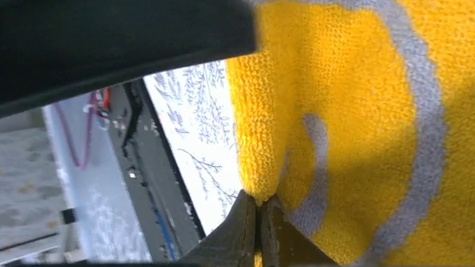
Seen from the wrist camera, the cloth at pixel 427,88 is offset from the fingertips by 5cm right.
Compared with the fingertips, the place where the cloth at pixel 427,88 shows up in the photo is higher.
